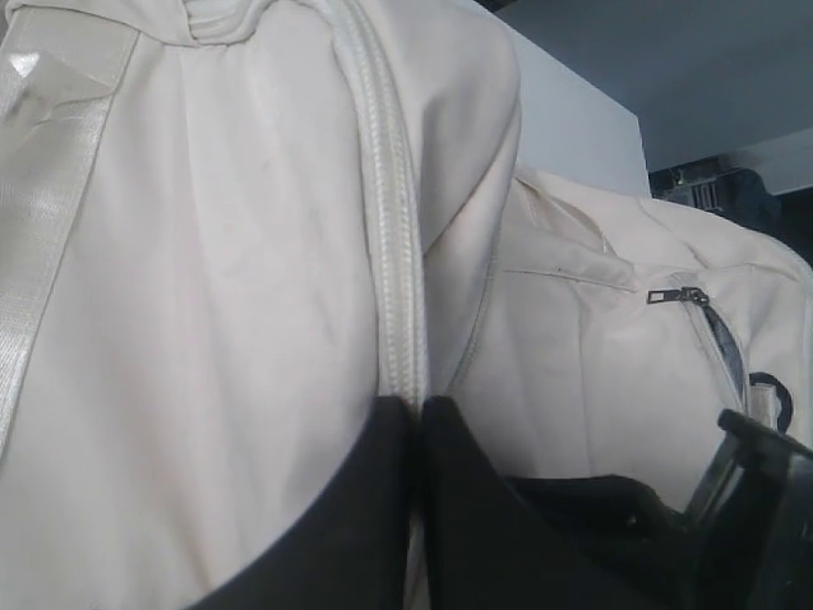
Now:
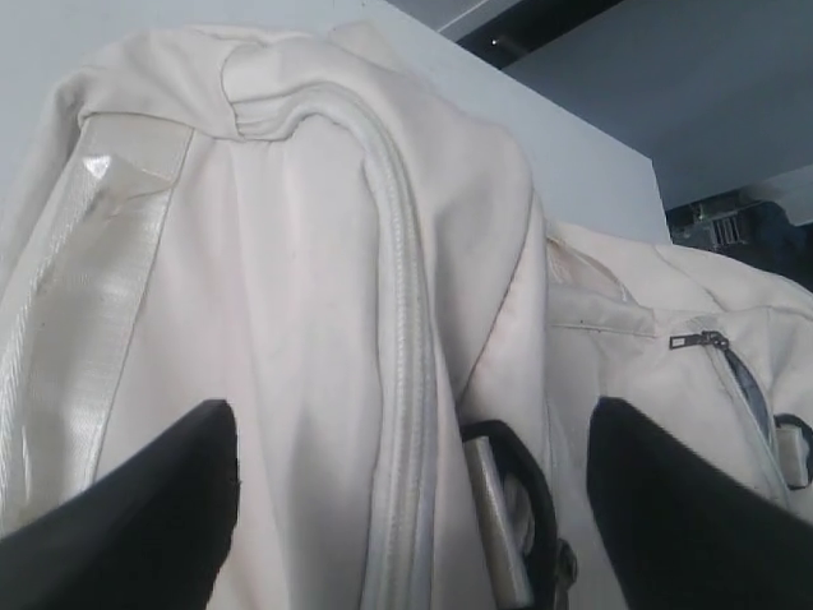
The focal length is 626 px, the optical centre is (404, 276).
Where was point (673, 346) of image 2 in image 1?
[651, 301]
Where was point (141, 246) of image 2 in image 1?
[74, 159]
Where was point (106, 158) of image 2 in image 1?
[35, 56]
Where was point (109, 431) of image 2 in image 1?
[33, 362]
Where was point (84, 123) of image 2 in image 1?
[13, 16]
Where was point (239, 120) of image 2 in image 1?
[192, 21]
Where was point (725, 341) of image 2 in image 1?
[705, 298]
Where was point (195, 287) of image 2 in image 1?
[138, 208]
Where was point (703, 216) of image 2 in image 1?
[683, 181]
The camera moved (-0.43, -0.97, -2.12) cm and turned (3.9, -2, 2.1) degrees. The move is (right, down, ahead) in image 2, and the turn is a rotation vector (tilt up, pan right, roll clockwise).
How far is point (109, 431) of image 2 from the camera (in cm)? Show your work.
Same point in image 1: (33, 362)
Lens distortion: small
Without the rotation = (33, 362) rotated by (-3.9, 2, -2.1) degrees = (62, 417)
Disparity in x = 62 - 109 = -47 px
Pixels from centre = 62 - 404 = -342 px
Depth = (focal length * move right - pixels from centre * move ahead) / disparity = (626 * (-0.43) - (-342) * (-2.12)) / (-47) = (-269.18 - 725.04) / (-47) = -994.22 / (-47) = 21.2 cm
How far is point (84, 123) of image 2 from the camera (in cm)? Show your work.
Same point in image 1: (13, 16)
Lens distortion: small
Without the rotation = (13, 16) rotated by (-3.9, 2, -2.1) degrees = (44, 83)
Disparity in x = 44 - 84 = -40 px
Pixels from centre = 44 - 404 = -360 px
Depth = (focal length * move right - pixels from centre * move ahead) / disparity = (626 * (-0.43) - (-360) * (-2.12)) / (-40) = (-269.18 - 763.2) / (-40) = -1032.38 / (-40) = 25.8 cm
